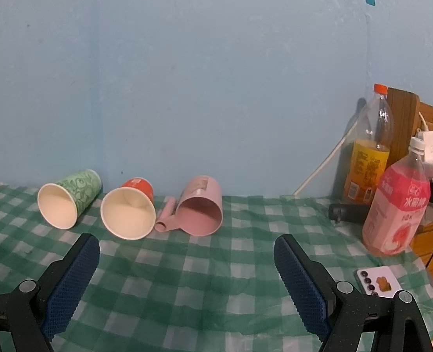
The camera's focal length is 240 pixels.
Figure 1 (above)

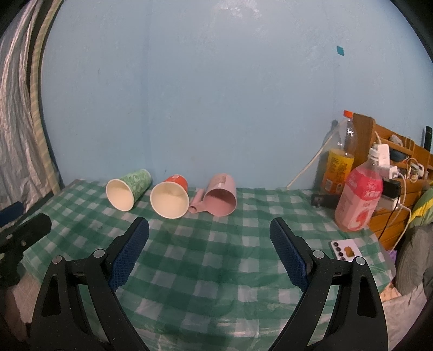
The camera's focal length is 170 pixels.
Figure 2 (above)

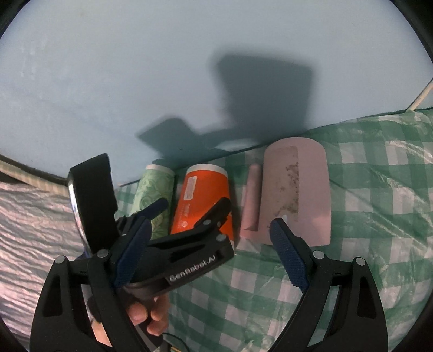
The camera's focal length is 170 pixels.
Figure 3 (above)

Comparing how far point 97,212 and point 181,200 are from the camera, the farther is point 181,200.
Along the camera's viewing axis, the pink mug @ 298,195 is 12 cm out.
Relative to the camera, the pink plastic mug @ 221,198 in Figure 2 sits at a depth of 41 cm.
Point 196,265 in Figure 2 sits 25 cm from the camera.
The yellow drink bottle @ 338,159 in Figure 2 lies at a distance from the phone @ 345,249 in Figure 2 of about 24 cm.
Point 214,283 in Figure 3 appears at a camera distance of 21 cm.
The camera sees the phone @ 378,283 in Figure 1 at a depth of 27 cm.
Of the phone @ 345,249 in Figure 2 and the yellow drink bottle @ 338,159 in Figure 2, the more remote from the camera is the yellow drink bottle.
